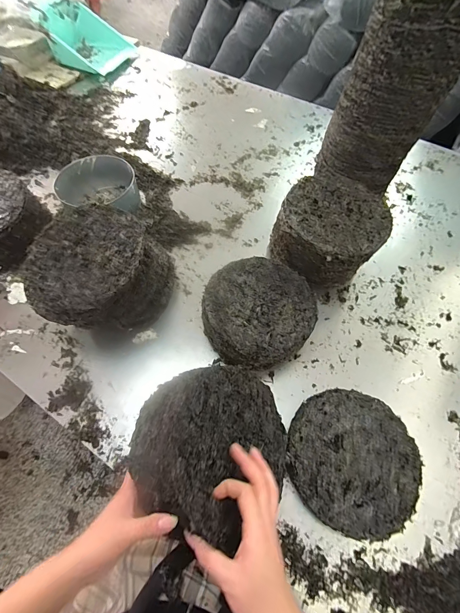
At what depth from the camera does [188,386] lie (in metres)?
0.365

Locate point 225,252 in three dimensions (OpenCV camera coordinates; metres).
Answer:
(-0.011, -0.128, 0.716)

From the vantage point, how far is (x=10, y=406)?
1.085 m

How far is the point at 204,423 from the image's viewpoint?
14.08 inches

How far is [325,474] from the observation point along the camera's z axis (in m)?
0.455

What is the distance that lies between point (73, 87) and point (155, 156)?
0.501m

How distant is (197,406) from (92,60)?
1364 mm

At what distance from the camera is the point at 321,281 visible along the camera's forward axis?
62.8 cm

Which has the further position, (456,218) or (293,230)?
(456,218)

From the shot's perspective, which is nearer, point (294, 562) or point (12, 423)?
point (294, 562)

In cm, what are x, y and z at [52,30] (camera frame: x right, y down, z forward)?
(-61.1, -94.7, 104.8)

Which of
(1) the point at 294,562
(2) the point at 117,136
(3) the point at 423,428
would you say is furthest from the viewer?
(2) the point at 117,136

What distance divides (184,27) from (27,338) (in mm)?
2149

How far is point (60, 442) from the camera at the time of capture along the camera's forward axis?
3.675 ft

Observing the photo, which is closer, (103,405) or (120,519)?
(120,519)

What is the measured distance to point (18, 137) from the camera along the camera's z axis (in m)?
0.843

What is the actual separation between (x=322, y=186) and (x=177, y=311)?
0.386m

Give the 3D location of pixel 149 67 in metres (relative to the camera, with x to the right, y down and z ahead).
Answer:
(-0.296, -0.881, 1.124)

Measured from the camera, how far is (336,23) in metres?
1.347

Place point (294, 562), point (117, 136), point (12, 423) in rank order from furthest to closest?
point (12, 423), point (117, 136), point (294, 562)

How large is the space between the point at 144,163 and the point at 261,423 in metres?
0.773

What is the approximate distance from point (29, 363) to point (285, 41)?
1815 mm

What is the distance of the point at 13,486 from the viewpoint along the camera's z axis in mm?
1042
